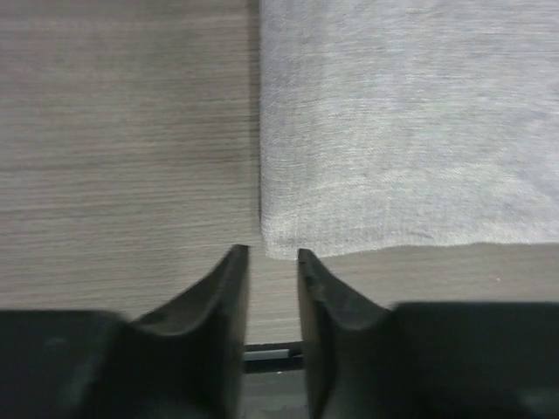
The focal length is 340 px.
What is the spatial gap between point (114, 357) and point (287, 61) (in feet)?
0.455

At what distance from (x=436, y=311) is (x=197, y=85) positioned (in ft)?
0.468

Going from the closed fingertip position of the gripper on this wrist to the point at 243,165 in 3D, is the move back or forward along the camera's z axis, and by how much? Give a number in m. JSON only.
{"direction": "forward", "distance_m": 0.025}

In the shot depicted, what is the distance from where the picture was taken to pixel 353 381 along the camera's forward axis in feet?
0.184

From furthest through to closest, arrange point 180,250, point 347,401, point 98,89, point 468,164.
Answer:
point 180,250 > point 468,164 > point 98,89 > point 347,401

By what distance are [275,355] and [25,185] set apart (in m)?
0.210

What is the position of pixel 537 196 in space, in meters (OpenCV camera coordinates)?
(0.150, -0.008, 0.197)

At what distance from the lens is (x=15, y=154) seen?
16.2 centimetres

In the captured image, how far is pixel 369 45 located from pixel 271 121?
0.054 metres

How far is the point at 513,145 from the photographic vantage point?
174mm

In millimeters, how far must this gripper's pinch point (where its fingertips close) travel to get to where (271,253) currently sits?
62

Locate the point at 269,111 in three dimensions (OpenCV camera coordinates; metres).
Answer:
(-0.005, -0.046, 0.159)

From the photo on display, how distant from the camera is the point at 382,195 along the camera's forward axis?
0.622ft

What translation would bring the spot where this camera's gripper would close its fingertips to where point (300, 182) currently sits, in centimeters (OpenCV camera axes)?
(1.4, -3.4, 3.3)

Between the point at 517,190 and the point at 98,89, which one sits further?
the point at 517,190

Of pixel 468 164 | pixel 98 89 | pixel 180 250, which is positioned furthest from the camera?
pixel 180 250

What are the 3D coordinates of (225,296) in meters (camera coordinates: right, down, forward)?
(-0.014, 0.022, 0.089)

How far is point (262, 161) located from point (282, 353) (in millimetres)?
176

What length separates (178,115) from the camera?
0.157 m

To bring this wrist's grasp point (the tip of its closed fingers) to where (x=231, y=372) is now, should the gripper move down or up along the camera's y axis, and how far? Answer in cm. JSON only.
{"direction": "down", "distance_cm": 2.4}

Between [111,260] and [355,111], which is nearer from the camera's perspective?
[355,111]

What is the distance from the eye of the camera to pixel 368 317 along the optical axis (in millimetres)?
71

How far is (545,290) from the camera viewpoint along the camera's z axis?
0.830 ft

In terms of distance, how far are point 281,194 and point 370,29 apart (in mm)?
88

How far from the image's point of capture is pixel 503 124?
0.547 feet

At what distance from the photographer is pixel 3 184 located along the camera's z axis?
0.171m

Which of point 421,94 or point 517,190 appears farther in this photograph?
point 517,190
